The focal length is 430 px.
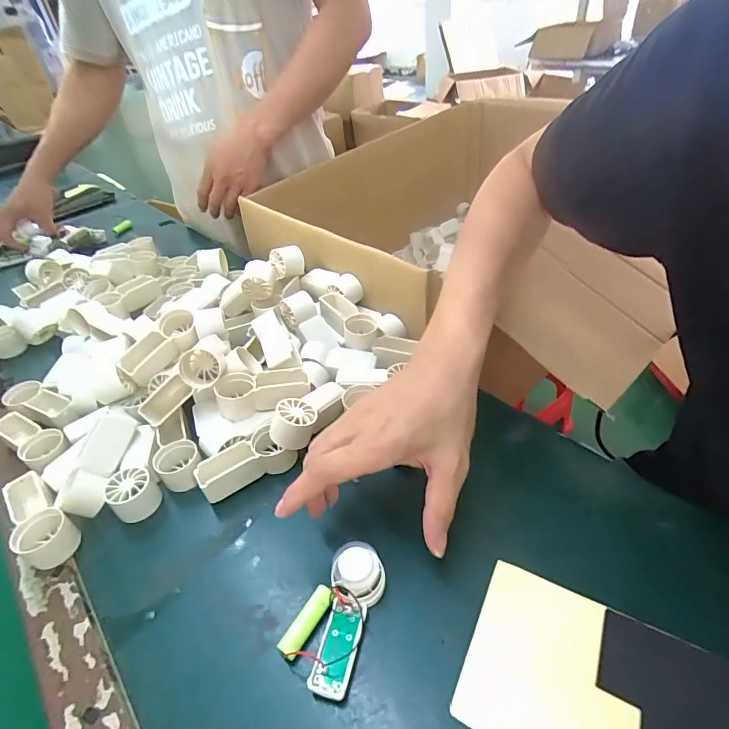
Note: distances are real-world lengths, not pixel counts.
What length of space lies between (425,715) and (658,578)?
195 mm

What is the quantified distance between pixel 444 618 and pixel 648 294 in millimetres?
386

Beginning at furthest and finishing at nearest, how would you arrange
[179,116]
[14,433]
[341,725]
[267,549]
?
[179,116] > [14,433] > [267,549] > [341,725]

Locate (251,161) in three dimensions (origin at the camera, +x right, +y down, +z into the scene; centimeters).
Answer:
(-18.9, -34.0, 72.4)

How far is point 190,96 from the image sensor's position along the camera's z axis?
745 mm

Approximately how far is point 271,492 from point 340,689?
17.1cm

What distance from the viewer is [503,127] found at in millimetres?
1072

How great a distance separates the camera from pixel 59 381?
1.685ft

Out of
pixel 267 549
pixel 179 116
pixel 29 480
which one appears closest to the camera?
pixel 267 549

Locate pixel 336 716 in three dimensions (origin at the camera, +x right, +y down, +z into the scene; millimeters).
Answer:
(-18, 220, 271)

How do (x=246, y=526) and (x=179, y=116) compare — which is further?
(x=179, y=116)

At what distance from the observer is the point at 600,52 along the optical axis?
211.9 centimetres

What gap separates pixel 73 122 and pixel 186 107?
445 mm

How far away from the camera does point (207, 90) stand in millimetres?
735

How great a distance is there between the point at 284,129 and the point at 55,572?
2.293 ft

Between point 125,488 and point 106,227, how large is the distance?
87.8 centimetres

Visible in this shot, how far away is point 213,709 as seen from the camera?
0.916ft

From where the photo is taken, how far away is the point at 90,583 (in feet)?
1.15

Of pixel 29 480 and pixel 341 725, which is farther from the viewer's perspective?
pixel 29 480

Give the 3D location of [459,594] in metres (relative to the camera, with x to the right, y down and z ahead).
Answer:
(0.070, 0.168, 0.316)

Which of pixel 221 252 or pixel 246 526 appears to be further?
pixel 221 252

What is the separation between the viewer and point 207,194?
0.72m

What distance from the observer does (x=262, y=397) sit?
0.44 metres
